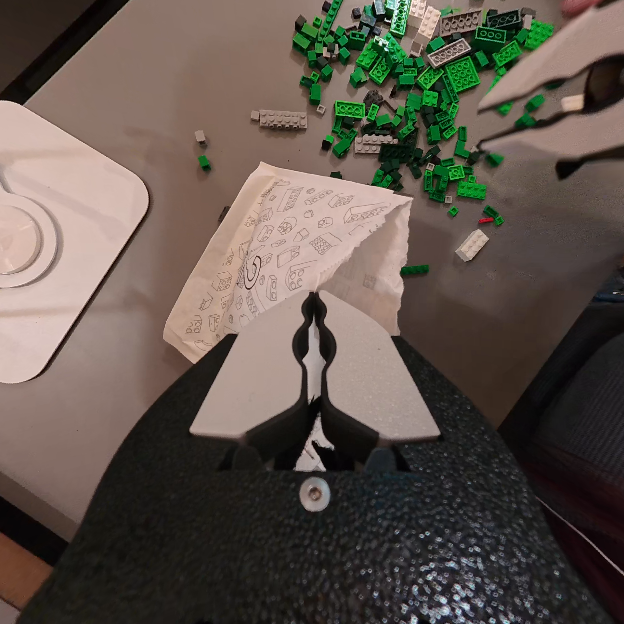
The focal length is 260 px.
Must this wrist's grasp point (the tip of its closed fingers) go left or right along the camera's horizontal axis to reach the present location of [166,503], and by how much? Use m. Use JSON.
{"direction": "left", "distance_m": 0.027}

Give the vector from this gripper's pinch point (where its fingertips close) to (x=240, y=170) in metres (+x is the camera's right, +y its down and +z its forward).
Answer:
(-0.074, -0.135, 0.124)

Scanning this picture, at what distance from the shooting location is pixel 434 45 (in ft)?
0.93

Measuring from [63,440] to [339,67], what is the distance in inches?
18.32

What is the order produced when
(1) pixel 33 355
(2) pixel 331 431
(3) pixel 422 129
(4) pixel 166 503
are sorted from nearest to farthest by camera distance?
(4) pixel 166 503 → (2) pixel 331 431 → (1) pixel 33 355 → (3) pixel 422 129

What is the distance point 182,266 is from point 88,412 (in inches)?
6.46

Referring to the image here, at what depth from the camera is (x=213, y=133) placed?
0.27 meters

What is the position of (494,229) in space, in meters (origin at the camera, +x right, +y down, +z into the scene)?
(0.208, -0.094, 0.298)

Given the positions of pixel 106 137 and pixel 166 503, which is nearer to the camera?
pixel 166 503

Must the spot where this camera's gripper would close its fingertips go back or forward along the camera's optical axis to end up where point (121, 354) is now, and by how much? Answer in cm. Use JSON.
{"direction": "forward", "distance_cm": 10.9}

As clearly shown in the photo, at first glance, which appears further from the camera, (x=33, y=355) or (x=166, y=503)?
(x=33, y=355)

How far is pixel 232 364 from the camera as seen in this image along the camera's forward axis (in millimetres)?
83

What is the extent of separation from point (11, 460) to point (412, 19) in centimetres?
59.5

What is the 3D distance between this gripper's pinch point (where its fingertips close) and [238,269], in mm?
134

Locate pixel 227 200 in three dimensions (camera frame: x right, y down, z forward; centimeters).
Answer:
(-8.6, -11.3, 26.6)

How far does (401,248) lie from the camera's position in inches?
6.30

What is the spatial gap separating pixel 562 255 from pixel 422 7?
31.3 centimetres

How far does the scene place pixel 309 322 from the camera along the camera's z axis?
12.2cm

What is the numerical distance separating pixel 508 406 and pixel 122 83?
0.53 meters

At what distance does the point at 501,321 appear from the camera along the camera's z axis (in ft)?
0.98

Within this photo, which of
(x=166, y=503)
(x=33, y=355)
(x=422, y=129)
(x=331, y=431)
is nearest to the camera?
(x=166, y=503)

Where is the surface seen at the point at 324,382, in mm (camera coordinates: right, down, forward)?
(4, 21, 77)

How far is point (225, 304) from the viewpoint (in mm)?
250

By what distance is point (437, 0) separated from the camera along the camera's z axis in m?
0.29

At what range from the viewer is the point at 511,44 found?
29.3 cm

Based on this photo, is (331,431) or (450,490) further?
(331,431)

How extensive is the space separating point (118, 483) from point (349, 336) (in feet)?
0.24
